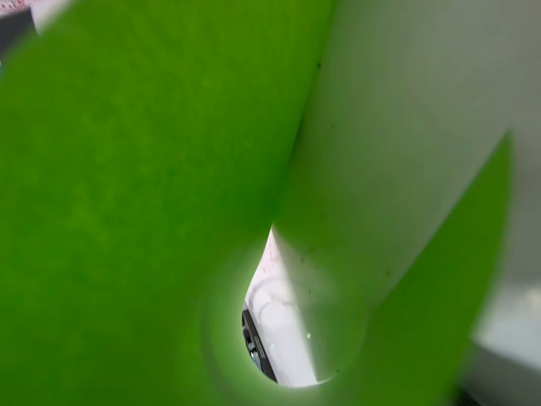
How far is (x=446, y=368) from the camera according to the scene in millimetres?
71

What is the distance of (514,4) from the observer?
0.138ft

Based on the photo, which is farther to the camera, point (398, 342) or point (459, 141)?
point (398, 342)

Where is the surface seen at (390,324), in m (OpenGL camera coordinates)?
(0.042, -0.039, -0.090)

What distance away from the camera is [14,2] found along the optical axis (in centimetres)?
44.0

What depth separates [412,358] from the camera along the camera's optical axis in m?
0.07

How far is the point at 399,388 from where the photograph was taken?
8.2cm

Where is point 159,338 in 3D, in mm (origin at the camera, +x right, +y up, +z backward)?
(-35, -39, -79)

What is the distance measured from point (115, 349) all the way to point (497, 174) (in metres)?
0.10

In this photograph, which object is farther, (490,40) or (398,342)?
(398,342)

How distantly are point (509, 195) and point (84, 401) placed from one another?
10.2 cm

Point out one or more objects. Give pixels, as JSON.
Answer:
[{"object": "curled paper", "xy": [110, 205]}]

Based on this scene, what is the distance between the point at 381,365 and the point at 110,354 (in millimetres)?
89

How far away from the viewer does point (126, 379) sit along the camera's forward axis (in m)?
0.07

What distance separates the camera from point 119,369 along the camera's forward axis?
66 millimetres

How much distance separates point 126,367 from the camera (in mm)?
68

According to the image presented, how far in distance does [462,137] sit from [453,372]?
5.8cm
